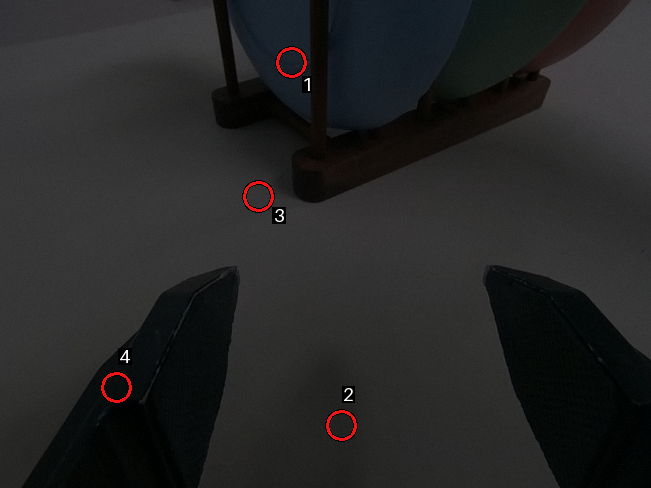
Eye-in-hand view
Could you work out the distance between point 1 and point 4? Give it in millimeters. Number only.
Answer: 175
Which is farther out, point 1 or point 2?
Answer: point 1
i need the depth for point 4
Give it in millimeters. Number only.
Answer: 58
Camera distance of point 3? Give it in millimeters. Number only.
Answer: 205
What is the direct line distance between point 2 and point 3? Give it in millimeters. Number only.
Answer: 123
